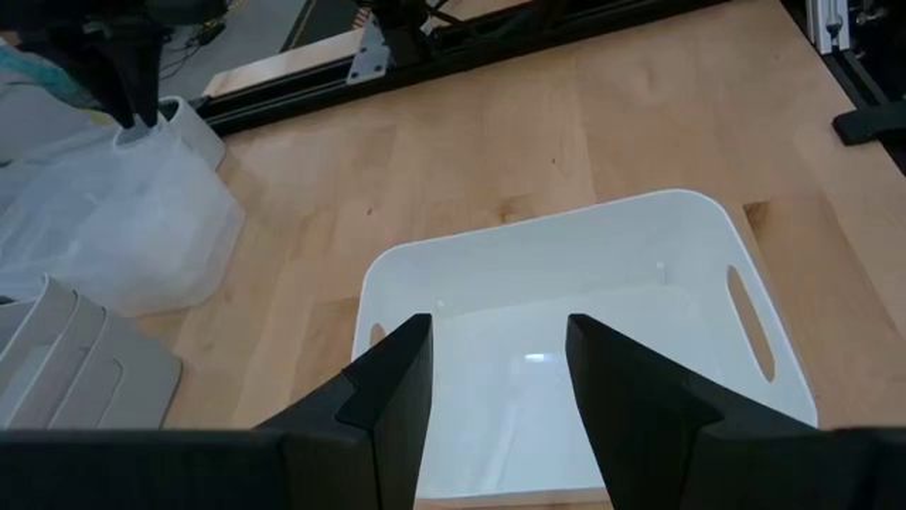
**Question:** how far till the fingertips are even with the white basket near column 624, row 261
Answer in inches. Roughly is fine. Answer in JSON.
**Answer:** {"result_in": 6}

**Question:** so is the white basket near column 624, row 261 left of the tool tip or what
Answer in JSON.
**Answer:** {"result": false}

